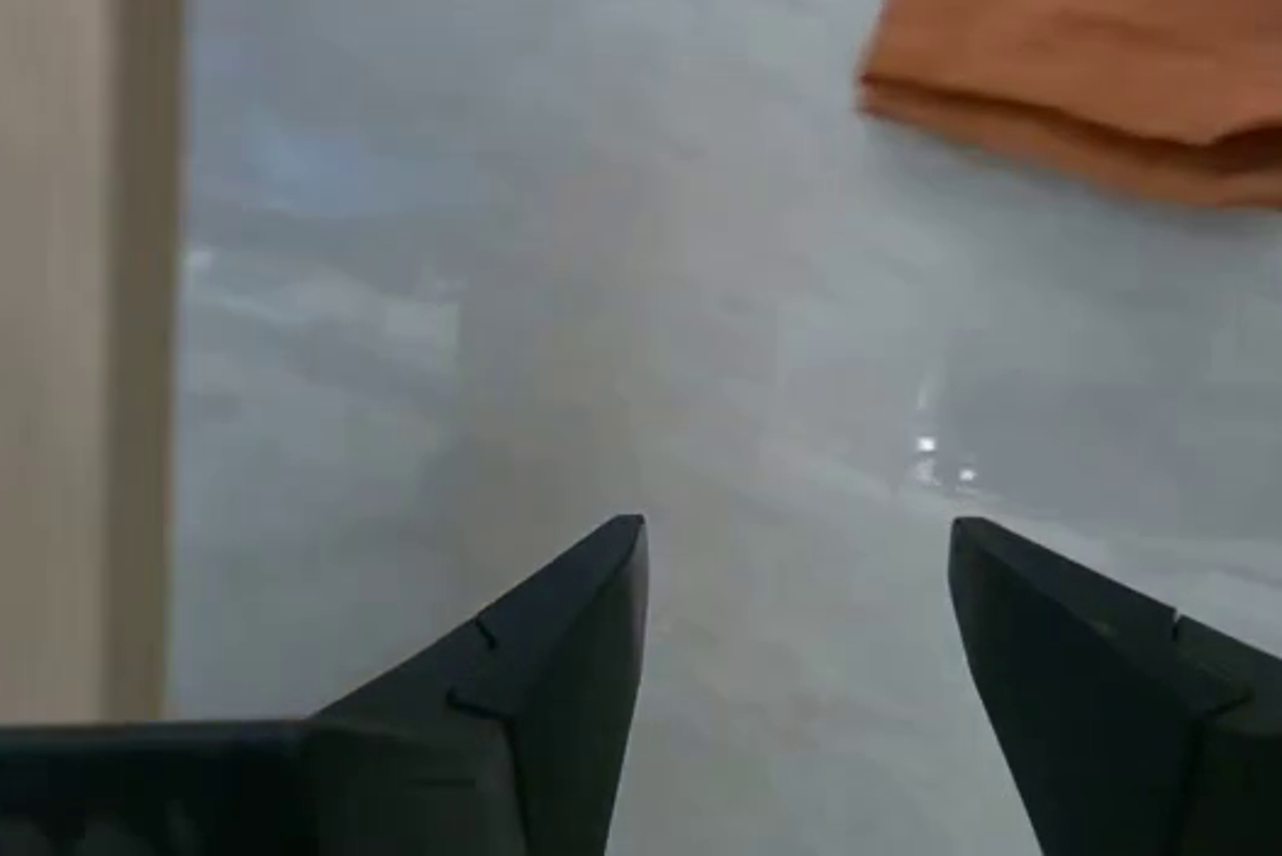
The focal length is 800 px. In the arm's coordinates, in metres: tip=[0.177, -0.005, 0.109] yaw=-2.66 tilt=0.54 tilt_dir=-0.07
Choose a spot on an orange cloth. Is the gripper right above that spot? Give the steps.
Orange cloth: at (1200, 89)
Going straight down, the gripper lands at: (985, 452)
Gap right in the picture ≈ 0.047 m
Gap up in the picture ≈ 0.086 m
Picture right, in the arm's axes = (cos(yaw), sin(yaw)) = (cos(-2.66), sin(-2.66)) = (-0.886, -0.463)
Picture up, in the arm's axes = (-sin(yaw), cos(yaw)) = (0.463, -0.886)
Move = gap right · picture right + gap up · picture up = 0.047 · (-0.886, -0.463) + 0.086 · (0.463, -0.886) = (-0.002, -0.098) m
Goal = tip + move = (0.177, -0.005) + (-0.002, -0.098) = (0.175, -0.103) m
Distance to move = √((-0.002)² + (-0.098)²) = 0.098 m
Lined up (within 0.02 m)? 0.098 ≥ 0.02, so no
